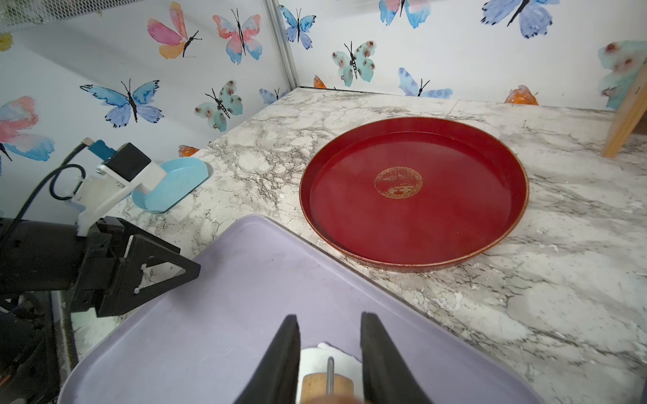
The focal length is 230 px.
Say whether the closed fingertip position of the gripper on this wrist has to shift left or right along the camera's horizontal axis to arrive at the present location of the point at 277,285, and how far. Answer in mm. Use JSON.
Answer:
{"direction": "left", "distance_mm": 58}

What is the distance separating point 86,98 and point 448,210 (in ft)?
2.372

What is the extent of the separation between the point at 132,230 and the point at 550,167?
0.541m

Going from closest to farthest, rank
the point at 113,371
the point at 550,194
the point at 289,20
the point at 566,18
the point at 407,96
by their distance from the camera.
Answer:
1. the point at 113,371
2. the point at 550,194
3. the point at 566,18
4. the point at 407,96
5. the point at 289,20

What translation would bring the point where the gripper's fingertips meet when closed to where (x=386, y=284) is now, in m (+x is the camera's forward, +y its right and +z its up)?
(0.153, 0.066, -0.035)

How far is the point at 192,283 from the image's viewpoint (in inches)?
11.86

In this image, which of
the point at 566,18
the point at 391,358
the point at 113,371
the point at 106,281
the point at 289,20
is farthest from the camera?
the point at 289,20

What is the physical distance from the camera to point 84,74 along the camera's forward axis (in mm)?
466

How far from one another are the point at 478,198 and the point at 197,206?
46.1cm

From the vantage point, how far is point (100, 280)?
0.681 feet

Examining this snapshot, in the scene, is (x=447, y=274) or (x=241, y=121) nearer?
(x=447, y=274)

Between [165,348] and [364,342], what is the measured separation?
26.7cm

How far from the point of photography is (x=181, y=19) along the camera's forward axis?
0.556m

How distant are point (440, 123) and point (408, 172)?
0.119 m

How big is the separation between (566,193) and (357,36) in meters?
0.545

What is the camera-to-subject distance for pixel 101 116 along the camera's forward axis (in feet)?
1.644

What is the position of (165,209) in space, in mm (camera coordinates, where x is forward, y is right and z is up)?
(437, -308, -16)

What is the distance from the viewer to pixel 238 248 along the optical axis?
32.5 centimetres

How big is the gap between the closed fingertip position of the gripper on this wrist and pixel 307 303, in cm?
16.5

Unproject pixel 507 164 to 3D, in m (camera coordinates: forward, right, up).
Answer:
(0.306, 0.247, 0.045)

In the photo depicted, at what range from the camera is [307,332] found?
228 mm

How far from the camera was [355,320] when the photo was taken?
227 millimetres

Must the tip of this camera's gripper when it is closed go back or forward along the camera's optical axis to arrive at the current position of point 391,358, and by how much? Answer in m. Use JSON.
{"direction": "back", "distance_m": 0.026}

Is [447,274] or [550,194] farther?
[550,194]

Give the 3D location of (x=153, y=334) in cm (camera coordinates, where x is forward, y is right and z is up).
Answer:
(26.3, -20.0, -14.6)

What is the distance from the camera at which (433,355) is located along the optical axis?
0.639ft

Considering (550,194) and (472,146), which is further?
(472,146)
